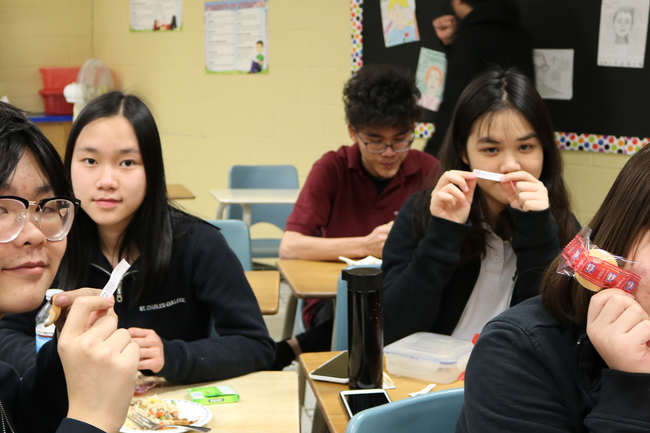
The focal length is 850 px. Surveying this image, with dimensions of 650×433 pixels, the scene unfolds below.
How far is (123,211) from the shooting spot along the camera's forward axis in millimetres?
1976

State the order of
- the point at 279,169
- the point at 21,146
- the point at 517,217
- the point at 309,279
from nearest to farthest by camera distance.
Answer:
the point at 21,146 < the point at 517,217 < the point at 309,279 < the point at 279,169

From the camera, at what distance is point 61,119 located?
6662mm

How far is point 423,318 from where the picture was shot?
2.18 metres

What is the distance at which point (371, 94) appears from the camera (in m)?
3.10

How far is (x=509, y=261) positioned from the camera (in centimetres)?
223

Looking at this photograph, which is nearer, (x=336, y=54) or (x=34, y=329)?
(x=34, y=329)

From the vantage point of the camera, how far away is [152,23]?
6.42 meters

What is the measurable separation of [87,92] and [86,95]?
2 cm

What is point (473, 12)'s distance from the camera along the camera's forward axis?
13.4 feet

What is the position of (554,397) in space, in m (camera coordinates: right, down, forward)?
(0.31, 0.24, 1.15)

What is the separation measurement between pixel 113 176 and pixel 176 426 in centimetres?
65

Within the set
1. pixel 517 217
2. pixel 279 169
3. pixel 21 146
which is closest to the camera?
pixel 21 146

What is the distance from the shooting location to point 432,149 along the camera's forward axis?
432 centimetres

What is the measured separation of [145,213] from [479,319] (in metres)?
0.89

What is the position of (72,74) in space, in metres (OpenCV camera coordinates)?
(-2.03, -1.14, 6.77)

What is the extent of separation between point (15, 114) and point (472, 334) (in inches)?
56.1

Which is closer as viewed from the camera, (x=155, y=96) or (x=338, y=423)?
(x=338, y=423)

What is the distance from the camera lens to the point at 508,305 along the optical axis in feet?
7.25

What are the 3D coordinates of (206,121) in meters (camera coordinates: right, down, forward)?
(-0.86, -0.69, 6.13)

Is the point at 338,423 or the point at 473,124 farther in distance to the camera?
the point at 473,124

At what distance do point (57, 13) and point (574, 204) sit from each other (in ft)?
16.4

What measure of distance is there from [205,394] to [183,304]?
351 millimetres
